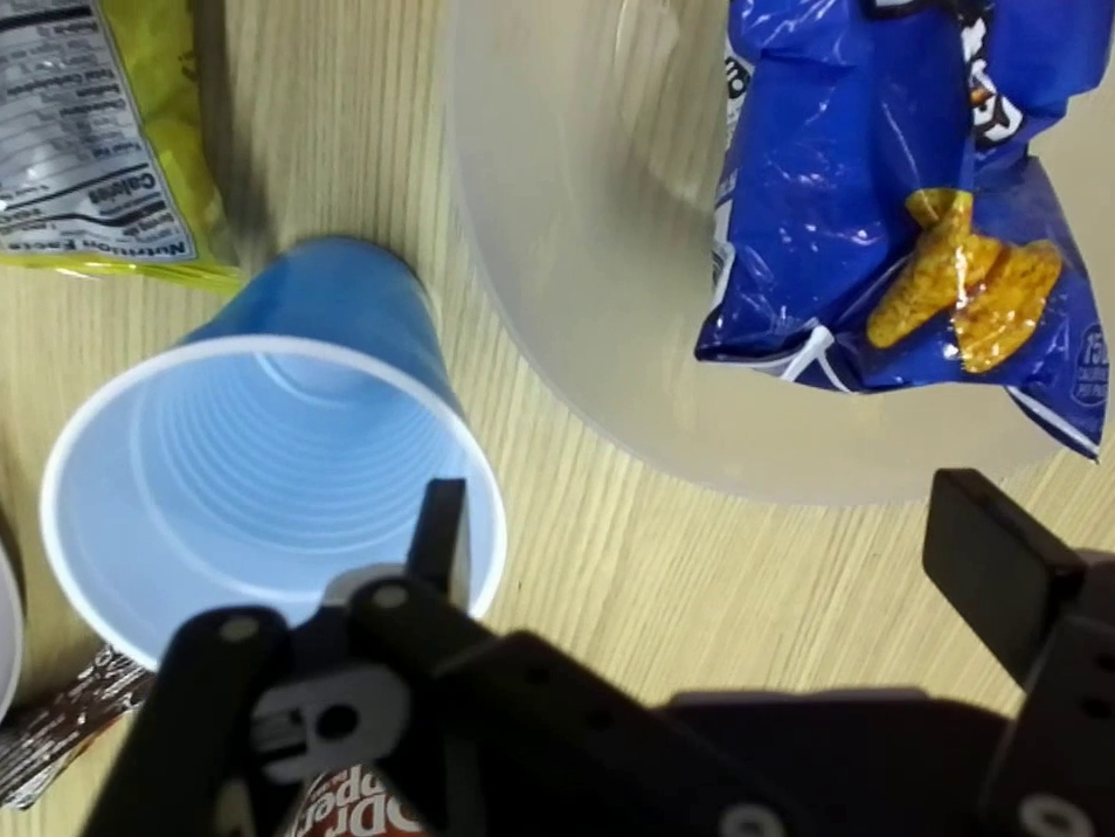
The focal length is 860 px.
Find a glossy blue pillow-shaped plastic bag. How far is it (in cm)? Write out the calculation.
Pixel: (901, 282)
Edge pixels: (716, 222), (1068, 228)
Size in the image = √((1068 − 716)² + (228 − 222)²) = 352 px
True size ≈ 8.0 cm
Depth = focal length × true size ÷ size in the image = 860 × 8.0 ÷ 352 = 19.5 cm
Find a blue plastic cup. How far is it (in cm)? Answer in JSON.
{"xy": [247, 457], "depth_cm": 25.2}
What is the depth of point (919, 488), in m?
0.22
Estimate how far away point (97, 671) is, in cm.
33.4
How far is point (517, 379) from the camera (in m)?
0.30
